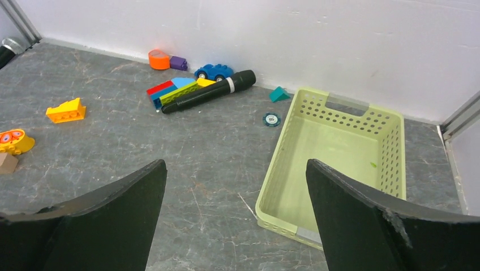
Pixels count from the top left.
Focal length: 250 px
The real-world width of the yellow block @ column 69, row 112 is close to 4.0 cm.
